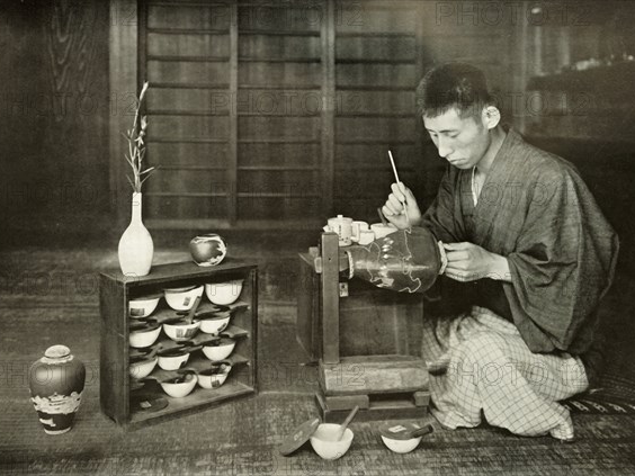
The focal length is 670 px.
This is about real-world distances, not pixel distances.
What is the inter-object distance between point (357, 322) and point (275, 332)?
4.84 ft

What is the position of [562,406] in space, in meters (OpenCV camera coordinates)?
(1.10, 0.76, 3.00)

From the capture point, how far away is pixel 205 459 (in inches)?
107

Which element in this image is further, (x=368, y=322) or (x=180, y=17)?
(x=180, y=17)

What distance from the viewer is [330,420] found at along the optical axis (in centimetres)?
310

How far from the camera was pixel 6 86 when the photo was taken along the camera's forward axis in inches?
196

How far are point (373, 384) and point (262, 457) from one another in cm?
64

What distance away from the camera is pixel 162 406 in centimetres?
318

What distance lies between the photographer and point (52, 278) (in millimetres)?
5186

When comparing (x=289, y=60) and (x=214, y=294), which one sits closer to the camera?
(x=214, y=294)

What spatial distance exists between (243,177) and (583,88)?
2.59 meters

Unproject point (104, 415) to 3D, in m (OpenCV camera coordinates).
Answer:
(-1.00, 0.83, 3.15)

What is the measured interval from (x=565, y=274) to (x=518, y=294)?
0.74ft

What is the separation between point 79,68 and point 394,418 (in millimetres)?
3609

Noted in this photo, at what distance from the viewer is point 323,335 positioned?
3107 mm

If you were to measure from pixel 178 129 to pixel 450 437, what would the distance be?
3306 millimetres

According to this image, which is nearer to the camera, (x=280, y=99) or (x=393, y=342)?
(x=393, y=342)

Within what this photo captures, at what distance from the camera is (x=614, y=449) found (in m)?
2.83

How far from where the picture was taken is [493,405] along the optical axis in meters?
2.98

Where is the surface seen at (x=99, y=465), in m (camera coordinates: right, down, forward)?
(-0.86, 0.90, 2.67)

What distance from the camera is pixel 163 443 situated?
288 centimetres
